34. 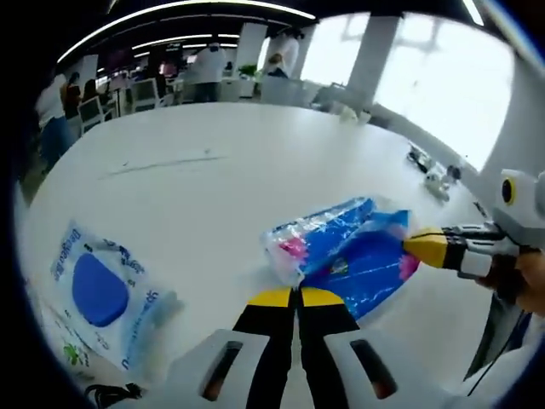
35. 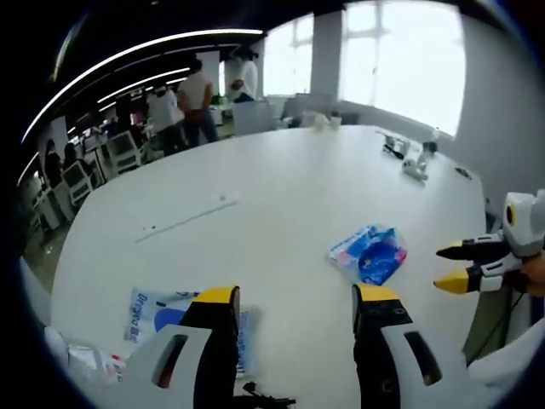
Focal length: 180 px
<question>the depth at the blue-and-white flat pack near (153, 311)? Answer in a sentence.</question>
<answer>Along the camera's viewing axis, the blue-and-white flat pack near (153, 311) is 18.6 cm out.</answer>
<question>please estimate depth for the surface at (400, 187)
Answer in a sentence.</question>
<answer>Looking through the camera, the surface at (400, 187) is about 53.1 cm away.</answer>
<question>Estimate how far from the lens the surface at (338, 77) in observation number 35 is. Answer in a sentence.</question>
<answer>Along the camera's viewing axis, the surface at (338, 77) in observation number 35 is 204.3 cm out.</answer>
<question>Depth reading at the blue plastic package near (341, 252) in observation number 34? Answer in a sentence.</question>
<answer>The distance between the lens and the blue plastic package near (341, 252) in observation number 34 is 13.8 cm.</answer>
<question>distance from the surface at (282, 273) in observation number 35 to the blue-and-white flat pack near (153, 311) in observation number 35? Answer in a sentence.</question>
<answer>Measured in 3D, the distance from the surface at (282, 273) in observation number 35 to the blue-and-white flat pack near (153, 311) in observation number 35 is 22.7 cm.</answer>
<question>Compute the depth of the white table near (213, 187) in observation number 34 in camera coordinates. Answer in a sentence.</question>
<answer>Along the camera's viewing axis, the white table near (213, 187) in observation number 34 is 26.4 cm out.</answer>
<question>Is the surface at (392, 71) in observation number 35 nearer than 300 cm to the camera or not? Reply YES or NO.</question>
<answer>YES</answer>
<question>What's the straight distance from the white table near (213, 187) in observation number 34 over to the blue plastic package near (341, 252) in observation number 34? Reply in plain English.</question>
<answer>Straight-line distance, the white table near (213, 187) in observation number 34 to the blue plastic package near (341, 252) in observation number 34: 21.6 cm.</answer>
